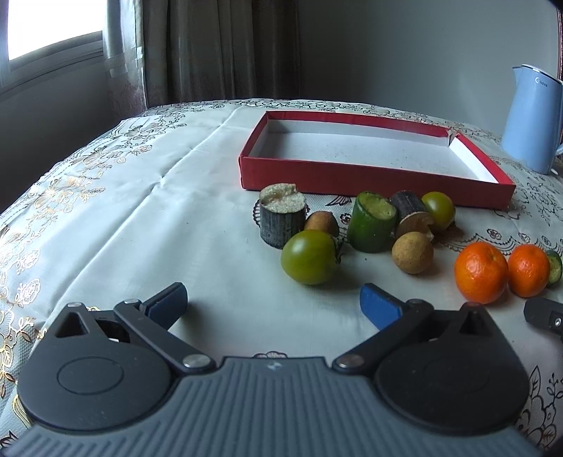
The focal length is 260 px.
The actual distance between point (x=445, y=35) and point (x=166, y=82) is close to 108 centimeters.
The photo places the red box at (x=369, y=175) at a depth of 22 centimeters.
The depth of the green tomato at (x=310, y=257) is 15 centimeters.
